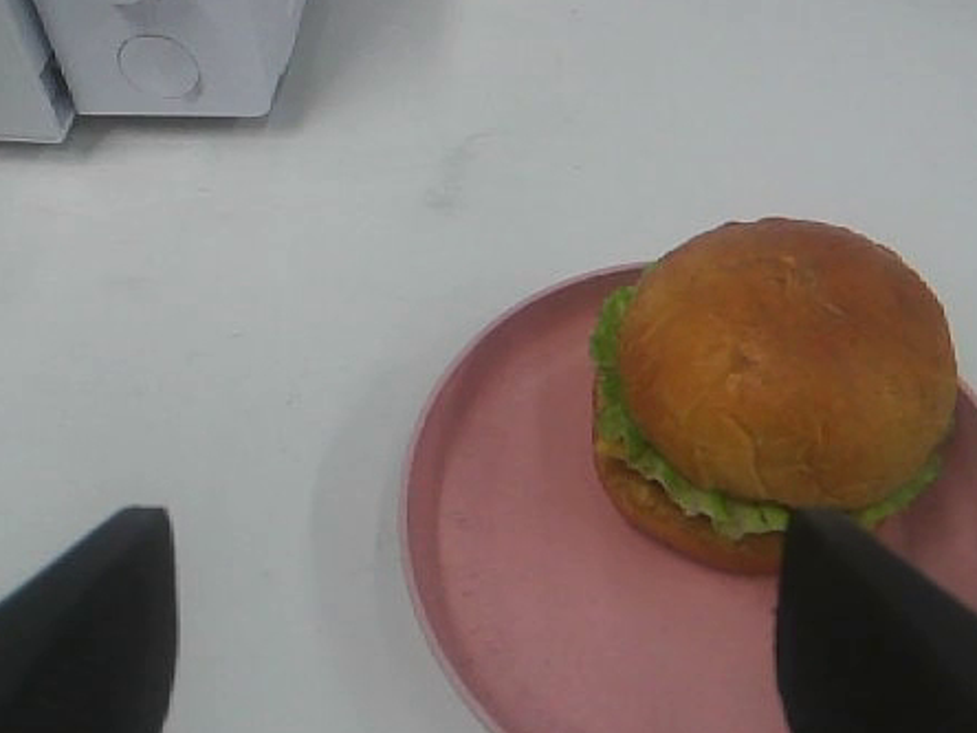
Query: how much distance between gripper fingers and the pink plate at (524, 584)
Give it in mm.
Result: 264 mm
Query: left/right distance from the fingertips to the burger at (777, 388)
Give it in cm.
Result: 8.6 cm to the right
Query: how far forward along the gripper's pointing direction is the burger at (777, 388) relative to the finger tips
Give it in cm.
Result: 17.3 cm
